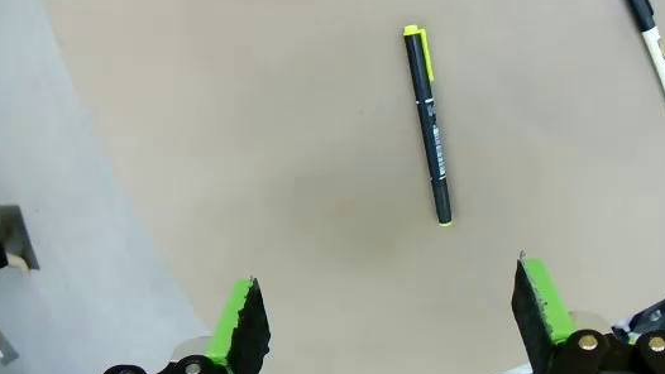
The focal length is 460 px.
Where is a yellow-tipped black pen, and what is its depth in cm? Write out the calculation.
Pixel: (430, 124)
Edge pixels: (412, 26), (449, 223)
Apparent span = sqrt((449 - 412)^2 + (223 - 26)^2) = 200 px
Physical span ≈ 13.2 cm
Distance = focal length * physical span / apparent span = 460 * 13.2 / 200 = 30.4 cm
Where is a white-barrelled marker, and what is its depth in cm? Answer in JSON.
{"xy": [658, 54], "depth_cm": 25.3}
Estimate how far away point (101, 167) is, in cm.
133.8
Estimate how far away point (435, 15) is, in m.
0.278
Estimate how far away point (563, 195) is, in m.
0.292
